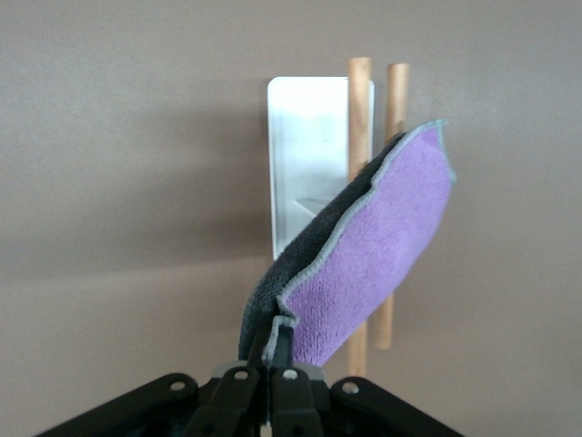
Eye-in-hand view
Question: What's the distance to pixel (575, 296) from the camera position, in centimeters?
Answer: 51.9 centimeters

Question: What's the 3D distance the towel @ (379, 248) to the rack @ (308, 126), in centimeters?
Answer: 18.8 centimeters

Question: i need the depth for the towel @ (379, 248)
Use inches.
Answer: 8.3 inches

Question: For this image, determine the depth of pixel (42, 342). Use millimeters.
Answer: 347 millimeters

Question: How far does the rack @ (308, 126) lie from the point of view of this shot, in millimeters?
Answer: 359 millimeters

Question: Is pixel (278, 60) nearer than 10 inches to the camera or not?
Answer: no

